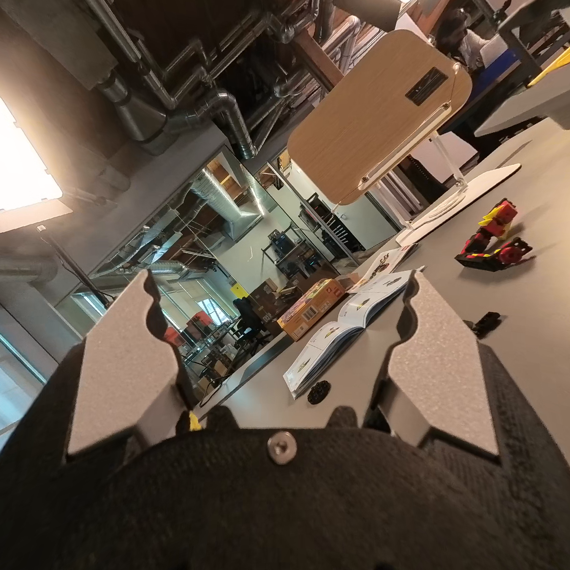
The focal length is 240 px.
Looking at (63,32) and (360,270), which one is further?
(63,32)

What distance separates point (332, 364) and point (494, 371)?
257mm

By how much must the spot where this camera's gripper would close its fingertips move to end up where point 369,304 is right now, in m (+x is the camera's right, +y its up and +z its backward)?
(0.125, -0.044, -0.201)

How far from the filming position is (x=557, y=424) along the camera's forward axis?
0.365ft

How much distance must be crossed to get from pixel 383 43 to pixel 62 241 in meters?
3.685

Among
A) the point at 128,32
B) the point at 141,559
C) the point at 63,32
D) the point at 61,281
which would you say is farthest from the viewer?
the point at 61,281

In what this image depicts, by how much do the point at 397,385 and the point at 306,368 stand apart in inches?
10.80

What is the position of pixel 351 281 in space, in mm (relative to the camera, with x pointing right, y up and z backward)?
(146, 7, -525)

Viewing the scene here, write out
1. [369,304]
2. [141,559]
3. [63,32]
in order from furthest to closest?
[63,32] → [369,304] → [141,559]

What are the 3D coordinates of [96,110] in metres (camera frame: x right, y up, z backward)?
(-1.806, 1.670, -2.293)

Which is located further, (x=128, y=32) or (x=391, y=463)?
(x=128, y=32)

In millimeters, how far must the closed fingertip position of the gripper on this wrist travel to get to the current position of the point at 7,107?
1015

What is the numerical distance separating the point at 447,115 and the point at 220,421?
0.640 metres

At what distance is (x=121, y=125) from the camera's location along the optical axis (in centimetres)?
258.1

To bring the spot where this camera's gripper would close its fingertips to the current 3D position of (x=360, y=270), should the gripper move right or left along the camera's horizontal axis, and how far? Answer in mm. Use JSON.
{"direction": "right", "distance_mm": 204}

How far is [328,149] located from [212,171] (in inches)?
178.12

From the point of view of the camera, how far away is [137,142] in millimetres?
2529

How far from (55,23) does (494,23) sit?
2235 millimetres

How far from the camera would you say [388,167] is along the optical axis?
498 mm

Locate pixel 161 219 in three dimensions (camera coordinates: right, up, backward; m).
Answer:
(-1.883, 0.992, -3.642)

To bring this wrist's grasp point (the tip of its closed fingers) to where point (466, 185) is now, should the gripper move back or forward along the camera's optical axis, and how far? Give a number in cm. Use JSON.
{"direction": "forward", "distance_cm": 37.0}

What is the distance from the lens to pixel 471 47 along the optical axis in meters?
2.212

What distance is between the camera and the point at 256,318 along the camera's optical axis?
4271mm

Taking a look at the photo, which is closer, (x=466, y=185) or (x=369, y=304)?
(x=369, y=304)

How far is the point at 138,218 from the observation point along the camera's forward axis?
2854mm

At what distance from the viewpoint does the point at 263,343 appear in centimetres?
454.3

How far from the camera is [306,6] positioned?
8.564 feet
